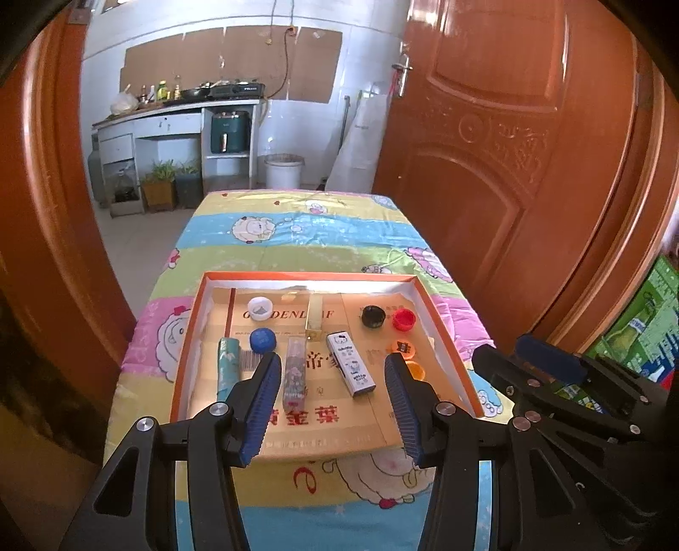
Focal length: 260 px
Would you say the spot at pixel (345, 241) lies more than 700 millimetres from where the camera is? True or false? false
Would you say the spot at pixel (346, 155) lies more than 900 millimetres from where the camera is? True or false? true
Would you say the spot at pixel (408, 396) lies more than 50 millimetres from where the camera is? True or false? true
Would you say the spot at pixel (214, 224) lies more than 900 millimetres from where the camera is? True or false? false
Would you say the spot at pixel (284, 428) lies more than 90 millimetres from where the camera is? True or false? true
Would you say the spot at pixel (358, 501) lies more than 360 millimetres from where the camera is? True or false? false
